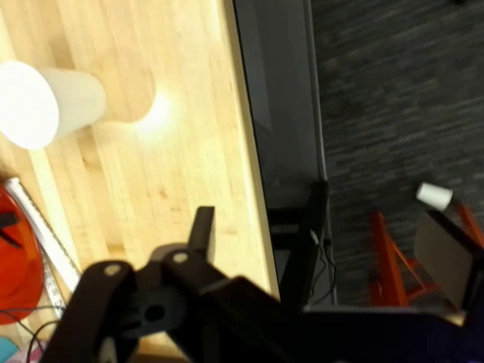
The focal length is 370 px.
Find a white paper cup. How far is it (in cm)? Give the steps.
Position in the image: (46, 101)
Endpoints: (38, 148), (51, 68)
Size in pixels = sqrt((51 - 38)^2 + (148 - 68)^2) = 81 px
Real size ≈ 7.6 cm
Distance from the camera = focal length * real size / size in pixels = 370 * 7.6 / 81 = 34.7 cm
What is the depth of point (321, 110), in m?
1.332
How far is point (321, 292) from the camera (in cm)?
157.7
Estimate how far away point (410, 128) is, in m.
1.285
